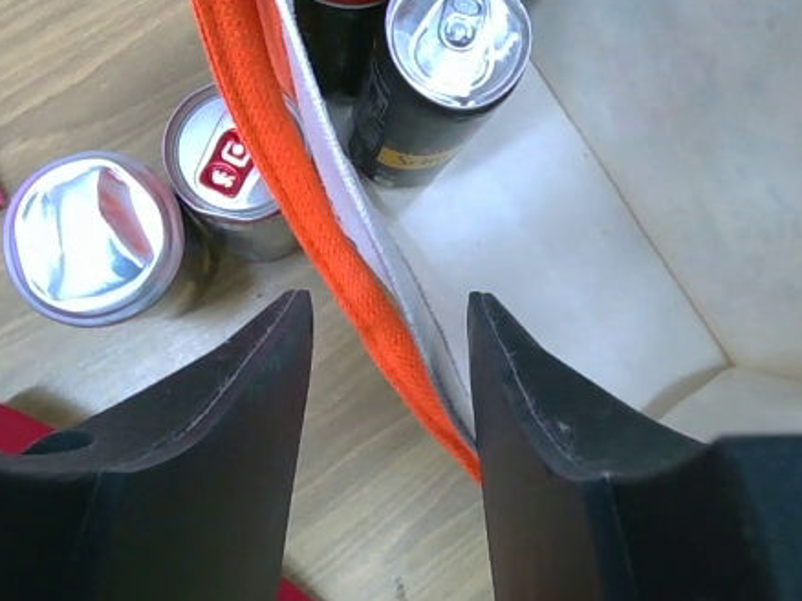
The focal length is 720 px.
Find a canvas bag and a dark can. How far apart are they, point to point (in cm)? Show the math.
Canvas bag: at (729, 195), depth ~ 33.4 cm
Dark can: at (453, 54), depth ~ 25.3 cm
Offset in the image plane ~ 14.1 cm
Depth offset = 33.4 - 25.3 = 8.1 cm
Distance = sqrt(offset in the image plane**2 + depth offset**2) = sqrt(14.1**2 + 8.1**2) = 16.3 cm
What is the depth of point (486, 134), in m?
0.40
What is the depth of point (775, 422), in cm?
31.3
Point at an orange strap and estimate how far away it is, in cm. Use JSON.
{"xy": [237, 15], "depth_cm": 14.8}
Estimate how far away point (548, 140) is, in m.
0.41
